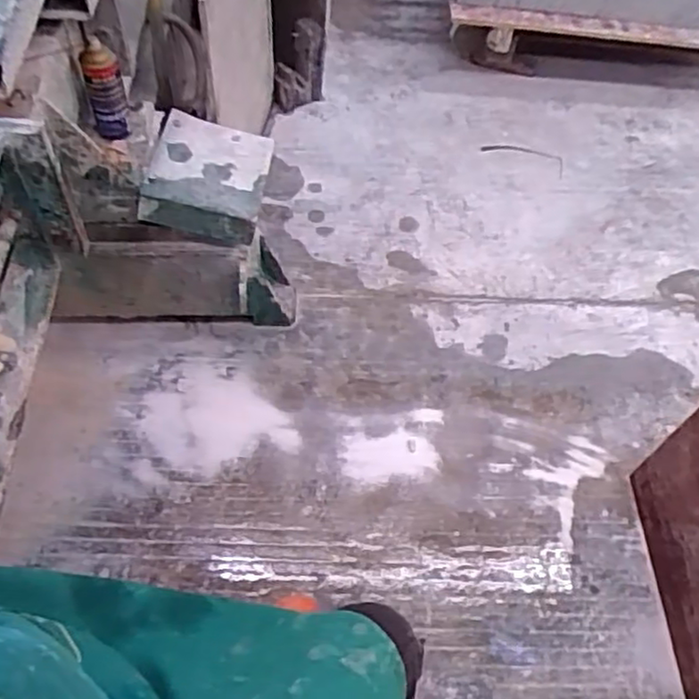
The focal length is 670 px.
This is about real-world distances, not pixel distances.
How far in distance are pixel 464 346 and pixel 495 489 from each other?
1.124ft

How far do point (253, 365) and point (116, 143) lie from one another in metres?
0.531

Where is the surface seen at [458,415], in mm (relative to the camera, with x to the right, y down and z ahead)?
(238, 145, 1467)

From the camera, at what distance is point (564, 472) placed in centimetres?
139.9

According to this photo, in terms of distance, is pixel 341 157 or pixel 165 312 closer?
pixel 165 312

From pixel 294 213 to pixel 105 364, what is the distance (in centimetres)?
62.1

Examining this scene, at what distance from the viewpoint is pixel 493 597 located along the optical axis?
49.12 inches

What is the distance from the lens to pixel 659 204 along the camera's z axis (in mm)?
1853

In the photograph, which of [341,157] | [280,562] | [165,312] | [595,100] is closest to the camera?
[280,562]

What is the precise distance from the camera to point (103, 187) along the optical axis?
123.4 cm

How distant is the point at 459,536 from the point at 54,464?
810mm

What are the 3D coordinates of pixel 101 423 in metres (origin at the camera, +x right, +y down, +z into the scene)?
(-0.514, 0.152, 1.395)

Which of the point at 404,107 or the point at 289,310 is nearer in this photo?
the point at 289,310

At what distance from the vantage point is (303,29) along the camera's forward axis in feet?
6.165

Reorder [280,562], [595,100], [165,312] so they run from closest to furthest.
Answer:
[280,562]
[165,312]
[595,100]

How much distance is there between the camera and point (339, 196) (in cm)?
182.1

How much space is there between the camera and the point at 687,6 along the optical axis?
6.330 feet

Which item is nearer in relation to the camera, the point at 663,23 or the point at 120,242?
the point at 120,242

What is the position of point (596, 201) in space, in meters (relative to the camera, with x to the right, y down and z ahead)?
(0.673, -0.405, 1.841)

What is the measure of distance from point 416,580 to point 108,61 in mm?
1097

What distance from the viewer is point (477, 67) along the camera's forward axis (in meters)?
2.199

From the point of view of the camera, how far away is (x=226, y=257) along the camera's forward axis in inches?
52.89

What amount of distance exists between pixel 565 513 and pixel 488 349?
0.403m
